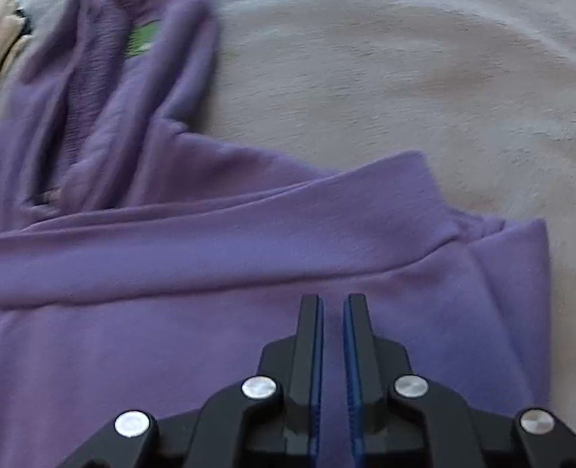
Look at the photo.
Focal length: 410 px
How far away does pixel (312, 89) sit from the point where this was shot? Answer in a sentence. The depth at pixel (312, 89) is 0.229 m.
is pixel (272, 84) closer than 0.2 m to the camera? No.
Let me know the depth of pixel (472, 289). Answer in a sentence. As far as I can tell, pixel (472, 289) is 0.123 m from the camera.
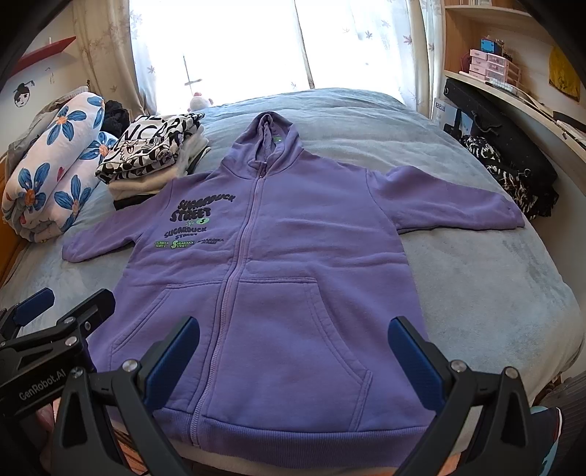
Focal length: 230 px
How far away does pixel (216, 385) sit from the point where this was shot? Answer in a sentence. The depth at pixel (216, 385) is 0.197 m.
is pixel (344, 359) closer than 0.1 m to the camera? No.
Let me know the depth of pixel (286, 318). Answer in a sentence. As far as I can tell, pixel (286, 318) is 0.257 m from the camera.
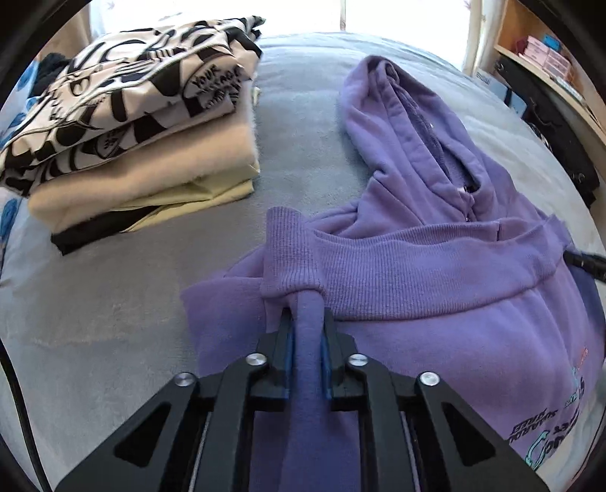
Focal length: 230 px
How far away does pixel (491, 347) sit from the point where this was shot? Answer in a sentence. The depth at pixel (491, 347) is 0.099 m.
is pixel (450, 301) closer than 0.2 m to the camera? Yes.
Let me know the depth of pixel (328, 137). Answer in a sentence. As far as I can tell, pixel (328, 137) is 0.220 m from the camera.
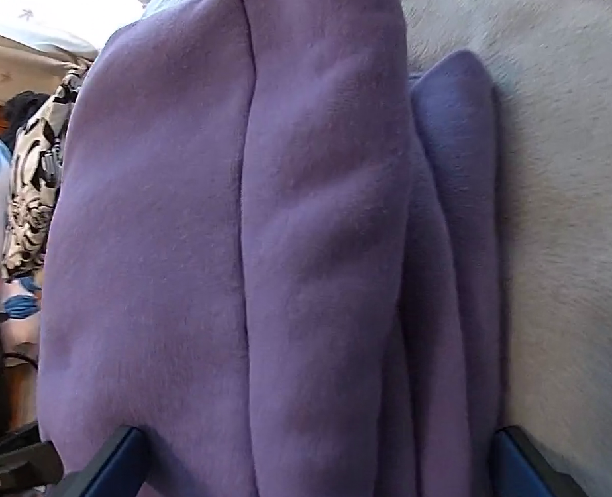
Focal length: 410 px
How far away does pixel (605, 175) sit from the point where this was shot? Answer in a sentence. The depth at pixel (605, 175) is 0.092 m.
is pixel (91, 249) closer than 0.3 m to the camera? Yes.
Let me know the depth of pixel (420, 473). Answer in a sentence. As far as I can tell, pixel (420, 473) is 0.088 m from the camera.
